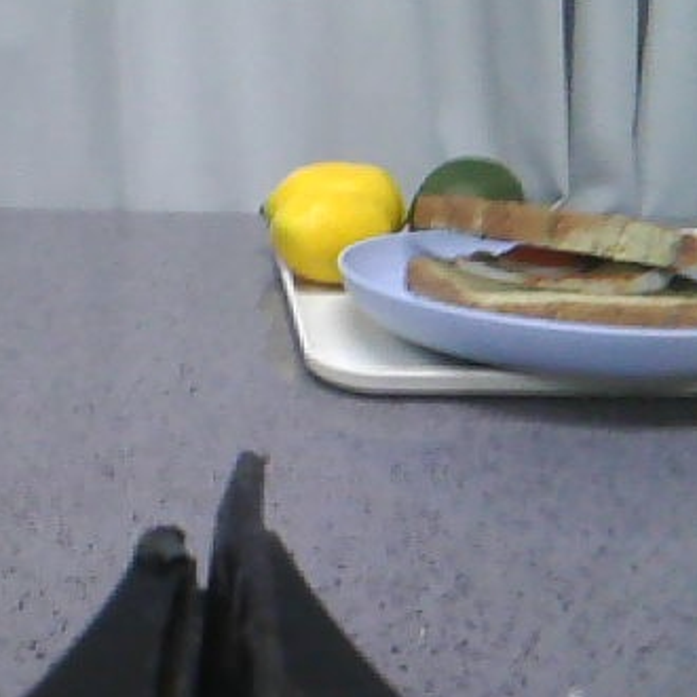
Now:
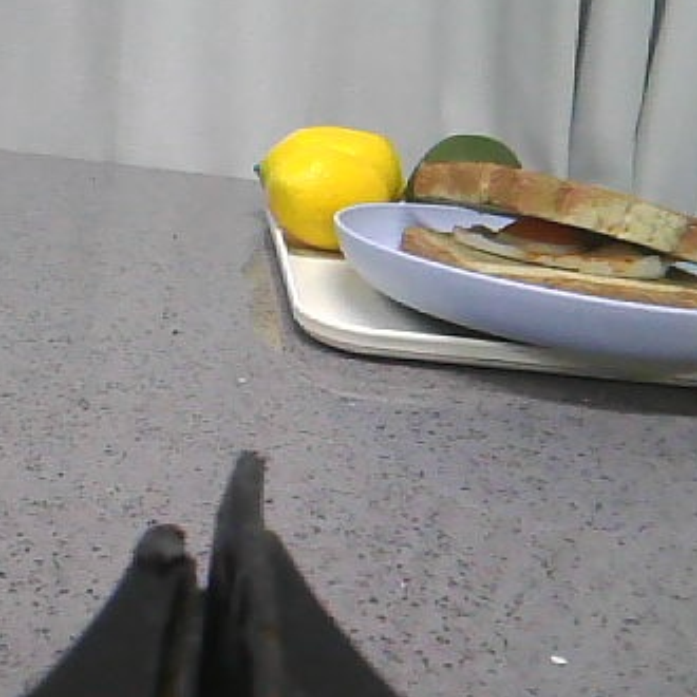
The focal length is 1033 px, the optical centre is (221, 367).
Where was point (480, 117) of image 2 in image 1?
[477, 133]
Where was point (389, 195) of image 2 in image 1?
[391, 226]
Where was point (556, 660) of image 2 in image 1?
[573, 696]
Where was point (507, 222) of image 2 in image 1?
[507, 247]
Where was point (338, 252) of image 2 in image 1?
[345, 290]
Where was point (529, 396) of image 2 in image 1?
[540, 422]
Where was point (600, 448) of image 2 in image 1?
[612, 470]
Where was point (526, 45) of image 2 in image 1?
[516, 60]
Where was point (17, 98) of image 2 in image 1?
[26, 159]
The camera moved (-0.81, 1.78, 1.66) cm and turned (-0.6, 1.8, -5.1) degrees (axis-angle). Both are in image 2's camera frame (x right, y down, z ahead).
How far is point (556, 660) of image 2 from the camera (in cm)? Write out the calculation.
In image 1: (573, 696)
Lens distortion: small
With the camera's turn undone = (573, 696) rotated by (0.6, -1.8, 5.1) degrees = (506, 709)
Parallax in x = 506 − 556 = -50 px
Pixels from centre = 506 − 221 = 285 px
Depth = (focal length × move right − pixels from centre × move ahead) ÷ parallax = (1033 × (-0.81) − 285 × 1.66) ÷ (-50) = (-836.73 − 473.1) ÷ (-50) = -1309.83 ÷ (-50) = 26.2 cm
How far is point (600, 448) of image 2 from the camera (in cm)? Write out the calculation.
In image 1: (612, 470)
Lens distortion: small
With the camera's turn undone = (612, 470) rotated by (0.6, -1.8, 5.1) degrees = (565, 490)
Parallax in y = 490 − 448 = 42 px
Pixels from centre = 490 − 367 = 123 px
Depth = (focal length × move down − pixels from centre × move ahead) ÷ parallax = (1033 × 1.78 − 123 × 1.66) ÷ 42 = (1838.74 − 204.18) ÷ 42 = 1634.56 ÷ 42 = 38.9 cm
